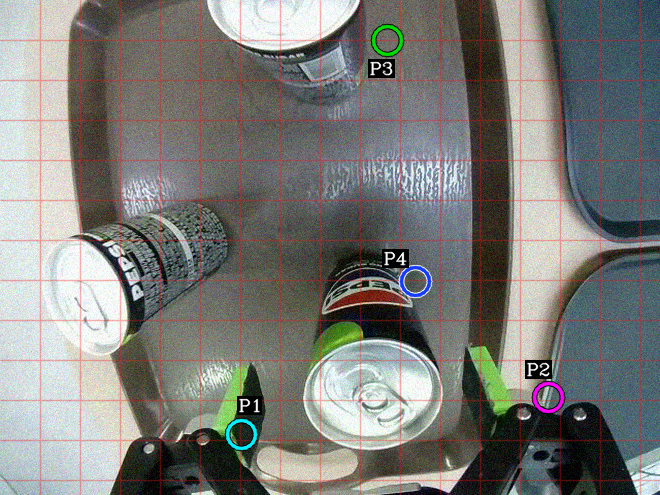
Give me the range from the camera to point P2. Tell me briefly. The distance from the camera to point P2 is 26.2 cm.
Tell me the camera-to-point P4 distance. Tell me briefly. From the viewpoint of this photo, point P4 is 24.8 cm away.
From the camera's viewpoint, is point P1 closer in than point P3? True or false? True
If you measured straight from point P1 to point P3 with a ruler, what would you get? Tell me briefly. Between point P1 and point P3, the distance is 23.0 cm.
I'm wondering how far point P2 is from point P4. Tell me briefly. From point P4 to point P2 it is 16.6 cm.
